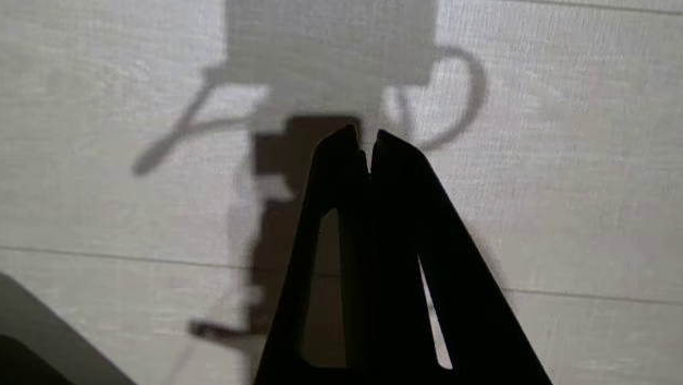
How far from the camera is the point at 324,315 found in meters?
0.490

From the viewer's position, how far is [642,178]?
47.2 centimetres

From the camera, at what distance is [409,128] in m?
0.459

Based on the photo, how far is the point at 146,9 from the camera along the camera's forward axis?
1.411ft

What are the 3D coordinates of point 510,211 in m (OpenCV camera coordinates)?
(0.112, 0.012, 0.478)

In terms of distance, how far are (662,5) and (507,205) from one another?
15.7 cm

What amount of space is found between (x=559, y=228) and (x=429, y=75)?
0.457 feet

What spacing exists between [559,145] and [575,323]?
133 millimetres

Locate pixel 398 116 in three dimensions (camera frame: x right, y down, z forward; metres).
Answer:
(0.035, -0.050, 0.456)

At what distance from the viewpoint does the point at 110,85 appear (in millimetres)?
445

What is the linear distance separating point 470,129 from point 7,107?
0.303 m

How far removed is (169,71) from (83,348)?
21.8cm

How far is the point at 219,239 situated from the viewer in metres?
0.482

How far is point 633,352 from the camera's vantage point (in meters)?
0.515

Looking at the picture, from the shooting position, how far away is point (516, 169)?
46.8 centimetres

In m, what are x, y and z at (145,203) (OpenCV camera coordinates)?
(-0.135, 0.007, 0.472)

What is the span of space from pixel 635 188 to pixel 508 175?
8.6cm

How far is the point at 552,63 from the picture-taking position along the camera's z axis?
1.463 ft
